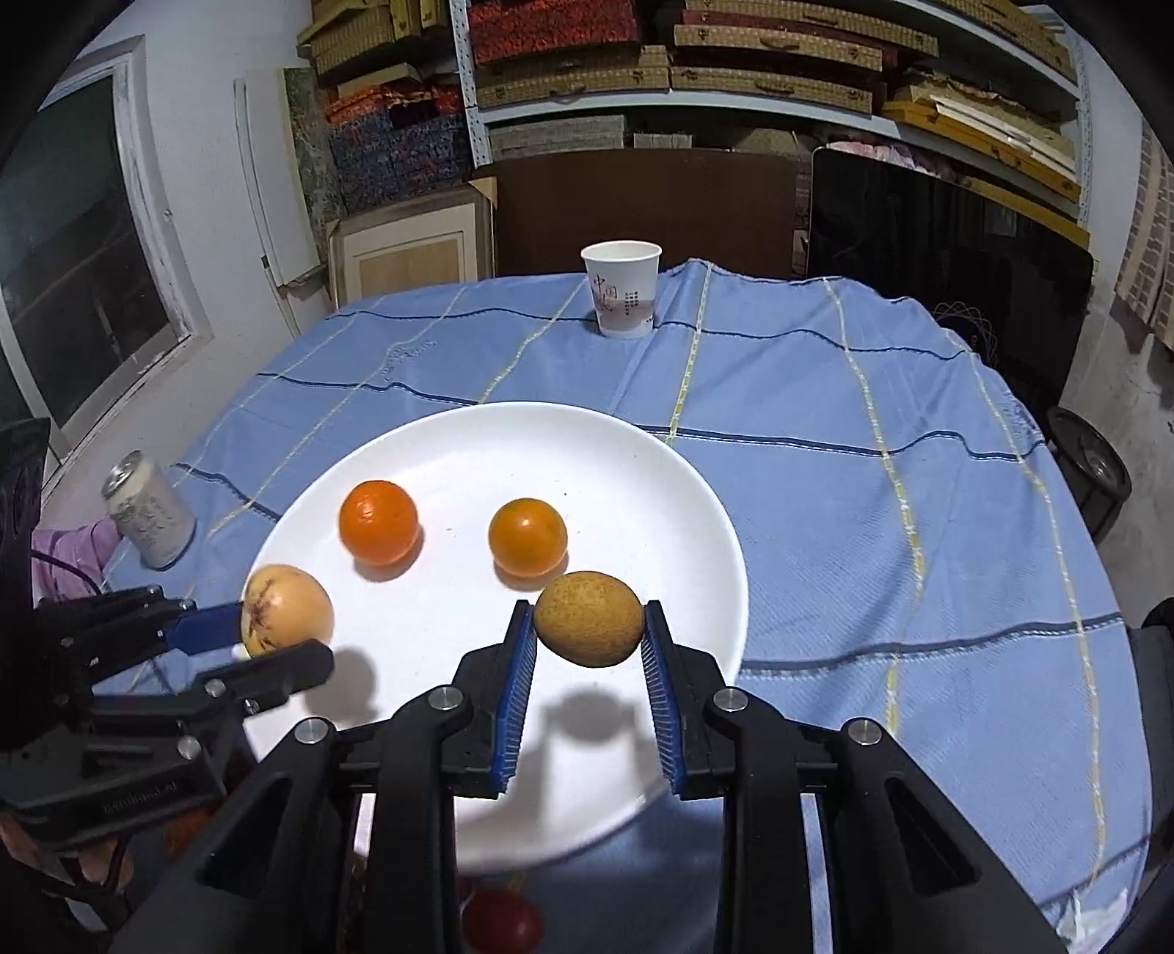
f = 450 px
[INFO] the small brownish fruit at 588,617 width (real): 27mm
[INFO] nearer to lens (the smaller orange fruit at 376,518 / the small brownish fruit at 588,617): the small brownish fruit
